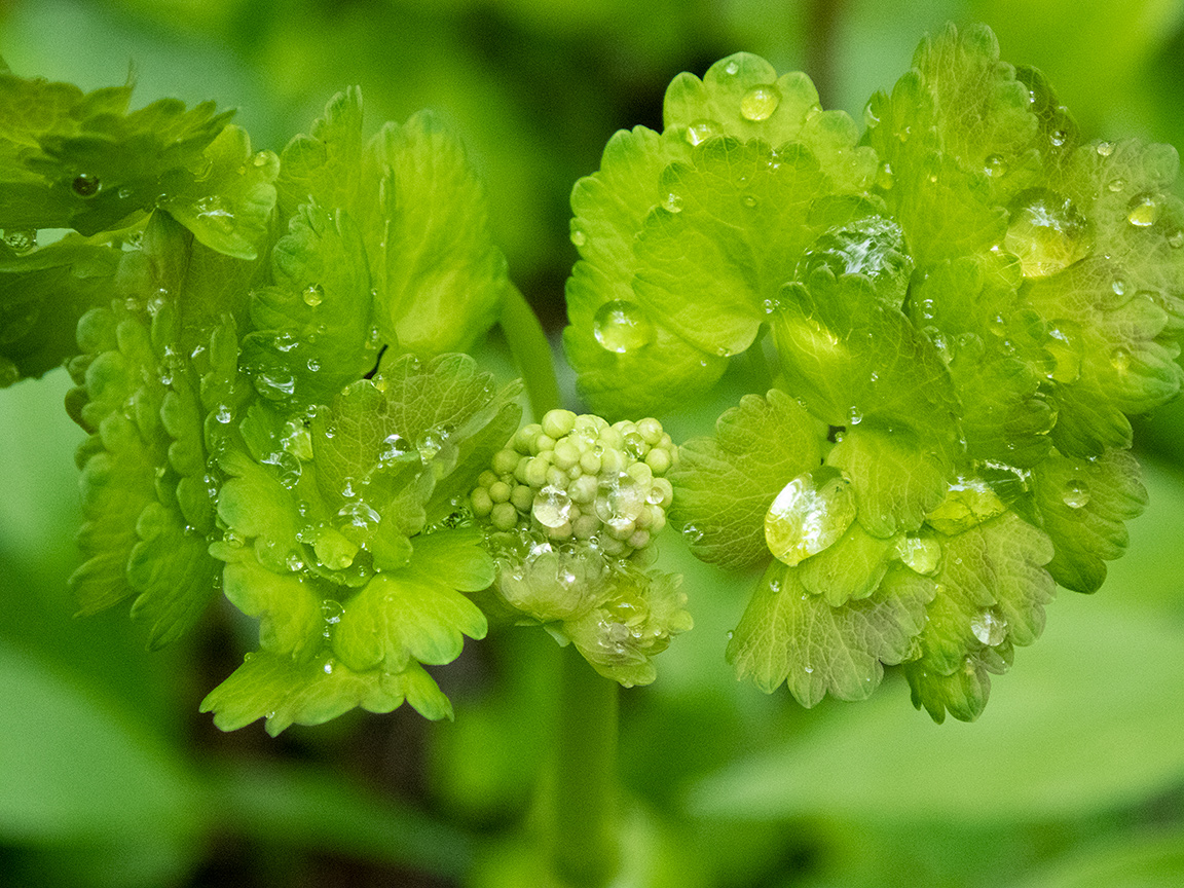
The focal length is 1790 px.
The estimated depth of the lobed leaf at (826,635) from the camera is 10.5 centimetres.
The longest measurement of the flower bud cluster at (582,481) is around 1.1 centimetres.
